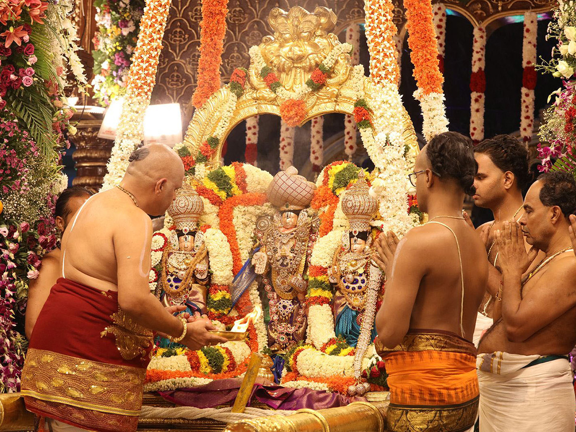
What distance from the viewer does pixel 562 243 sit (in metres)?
3.26

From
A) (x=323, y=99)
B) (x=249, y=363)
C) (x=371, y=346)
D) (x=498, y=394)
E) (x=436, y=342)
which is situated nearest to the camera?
(x=436, y=342)

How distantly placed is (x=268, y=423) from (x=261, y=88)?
14.5 ft

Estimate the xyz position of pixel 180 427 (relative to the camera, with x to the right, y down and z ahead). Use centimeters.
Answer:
(-74, 147, 479)

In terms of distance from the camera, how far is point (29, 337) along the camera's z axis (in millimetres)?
4375

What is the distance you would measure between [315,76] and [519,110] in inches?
269

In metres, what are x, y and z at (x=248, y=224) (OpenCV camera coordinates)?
(-0.36, 0.08, 6.21)

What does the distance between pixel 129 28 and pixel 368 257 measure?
5683 mm

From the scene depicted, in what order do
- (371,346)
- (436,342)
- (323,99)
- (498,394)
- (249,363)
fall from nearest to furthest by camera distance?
(436,342)
(498,394)
(249,363)
(371,346)
(323,99)

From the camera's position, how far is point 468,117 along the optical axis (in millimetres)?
12117

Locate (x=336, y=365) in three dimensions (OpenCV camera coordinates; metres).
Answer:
(0.36, 1.11, 5.13)

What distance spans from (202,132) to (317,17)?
1518mm

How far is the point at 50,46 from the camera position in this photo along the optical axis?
473cm

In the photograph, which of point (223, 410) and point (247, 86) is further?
point (247, 86)

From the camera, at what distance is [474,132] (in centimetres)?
1025

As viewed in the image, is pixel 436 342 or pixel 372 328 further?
pixel 372 328

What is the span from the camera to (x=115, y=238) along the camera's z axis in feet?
10.5

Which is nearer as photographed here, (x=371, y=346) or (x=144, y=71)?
(x=371, y=346)

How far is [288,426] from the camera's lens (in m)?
2.67

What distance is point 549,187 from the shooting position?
3275mm

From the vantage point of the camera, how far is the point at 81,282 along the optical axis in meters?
3.25

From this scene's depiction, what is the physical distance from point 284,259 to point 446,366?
315 cm

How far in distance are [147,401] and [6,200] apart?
1.80m
